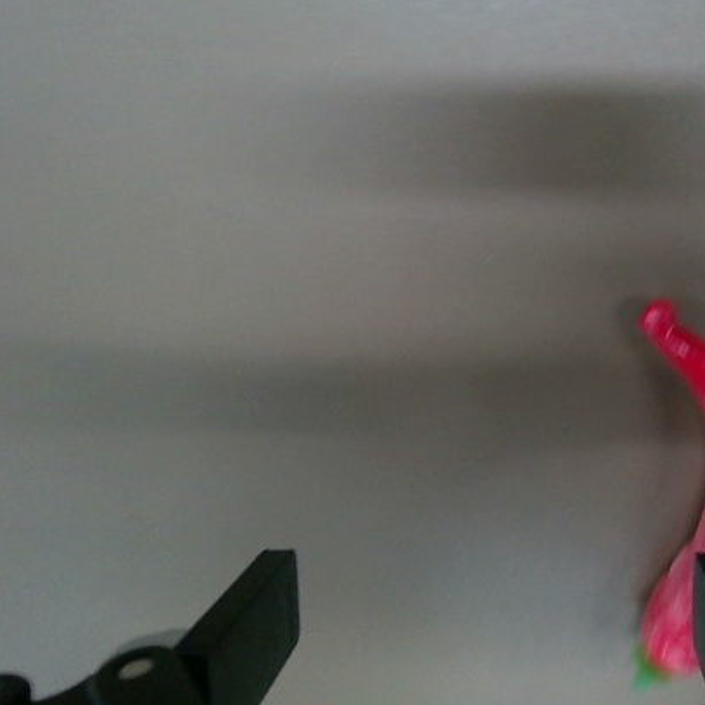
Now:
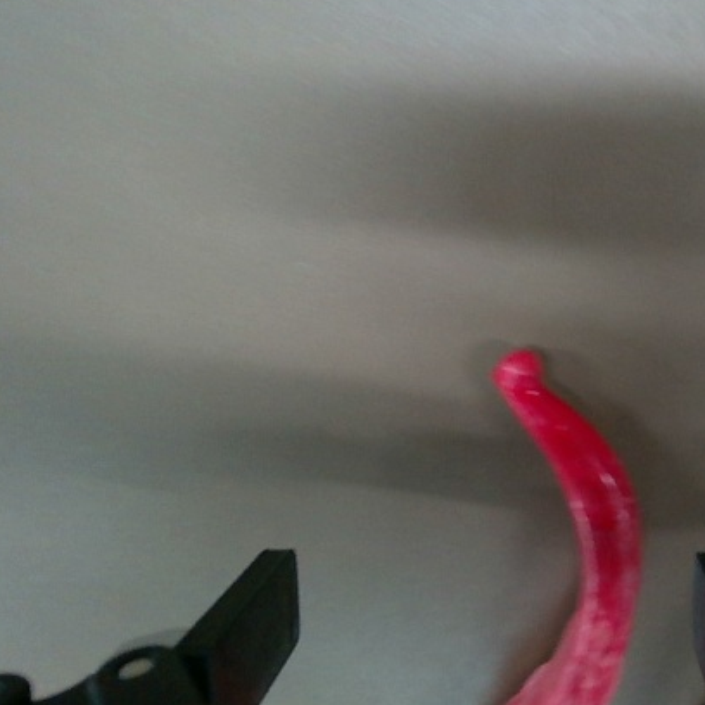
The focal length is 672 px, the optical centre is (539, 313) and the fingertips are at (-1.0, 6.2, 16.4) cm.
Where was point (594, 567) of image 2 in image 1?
out of view
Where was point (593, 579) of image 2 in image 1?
out of view
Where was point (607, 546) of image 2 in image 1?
out of view
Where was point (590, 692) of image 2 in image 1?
out of view
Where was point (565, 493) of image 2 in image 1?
[702, 407]
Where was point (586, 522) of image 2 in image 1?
out of view
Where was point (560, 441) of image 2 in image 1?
[696, 367]
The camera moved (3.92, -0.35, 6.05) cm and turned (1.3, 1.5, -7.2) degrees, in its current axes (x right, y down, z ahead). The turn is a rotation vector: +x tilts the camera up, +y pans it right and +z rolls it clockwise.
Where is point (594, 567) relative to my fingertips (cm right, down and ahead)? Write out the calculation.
Same point in image 1: out of view, so can't triangulate
Depth ~ 18.2 cm
Right of the camera = (x - centre x) * depth / focal length = (594 - 539) * 18.2 / 672 = 1.5 cm
Down from the camera = (y - centre y) * depth / focal length = (567 - 313) * 18.2 / 672 = 6.9 cm
Offset = (right, down, depth) - fingertips = (1.5, 6.9, 18.2) - (-1.0, 6.2, 16.4) = (2.5, 0.7, 1.8) cm
Between the fingers? no
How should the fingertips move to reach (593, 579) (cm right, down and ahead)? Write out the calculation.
Same point in image 1: out of view, so can't triangulate
Depth ~ 18.3 cm
Right of the camera = (x - centre x) * depth / focal length = (593 - 539) * 18.3 / 672 = 1.5 cm
Down from the camera = (y - centre y) * depth / focal length = (579 - 313) * 18.3 / 672 = 7.2 cm
Offset = (right, down, depth) - fingertips = (1.5, 7.2, 18.3) - (-1.0, 6.2, 16.4) = (2.5, 1.0, 1.9) cm
Between the fingers? no
